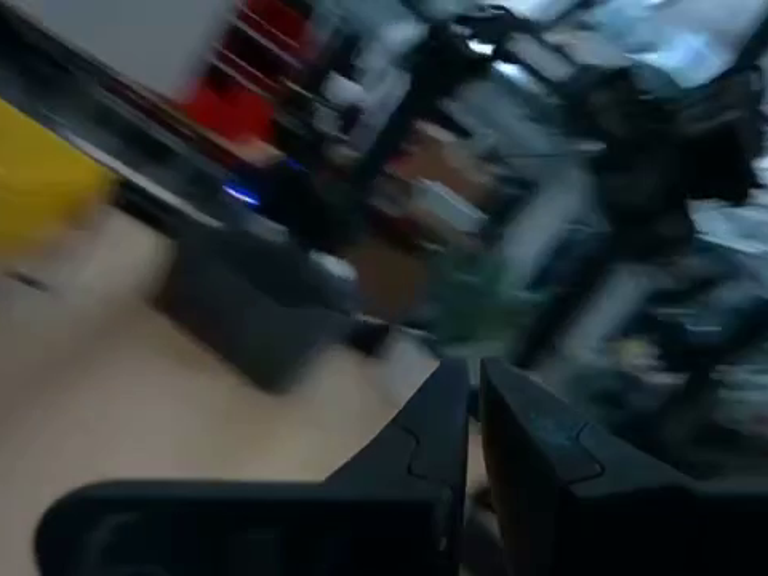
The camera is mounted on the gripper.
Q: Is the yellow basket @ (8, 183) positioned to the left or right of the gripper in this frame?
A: Confirmed: left.
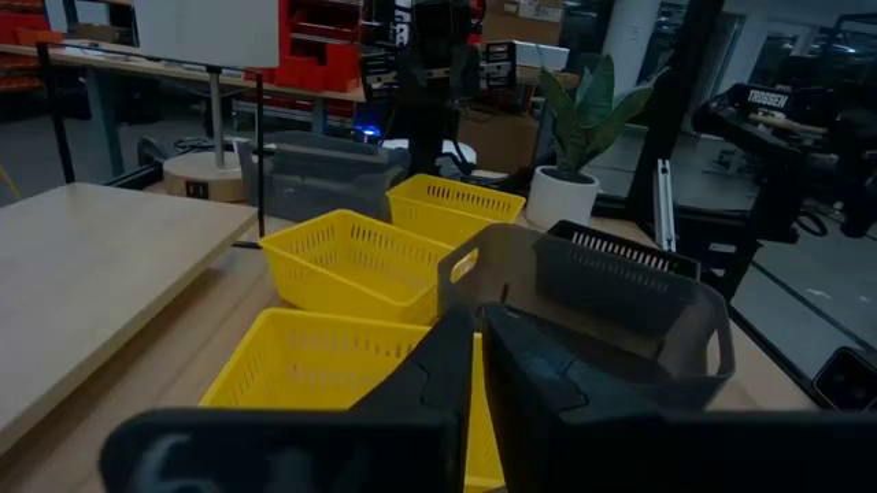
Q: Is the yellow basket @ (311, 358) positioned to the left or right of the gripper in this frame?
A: Confirmed: left.
